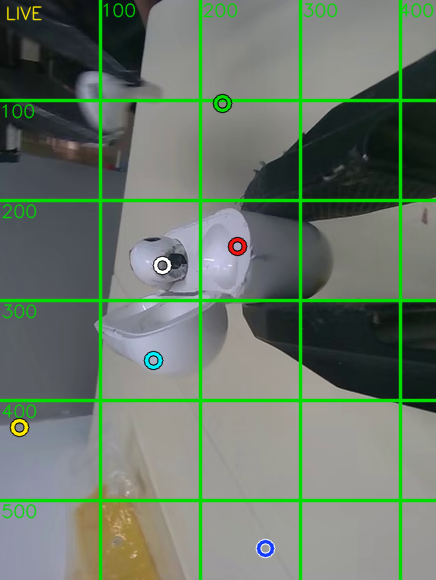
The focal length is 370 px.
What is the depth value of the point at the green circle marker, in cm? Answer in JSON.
{"result_cm": 31.0}
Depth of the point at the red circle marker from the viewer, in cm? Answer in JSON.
{"result_cm": 7.4}
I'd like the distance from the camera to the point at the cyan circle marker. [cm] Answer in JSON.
{"result_cm": 7.5}
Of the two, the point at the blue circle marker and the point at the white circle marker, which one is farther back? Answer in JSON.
{"result": "point at the blue circle marker"}
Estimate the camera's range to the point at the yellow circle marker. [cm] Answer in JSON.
{"result_cm": 74.1}
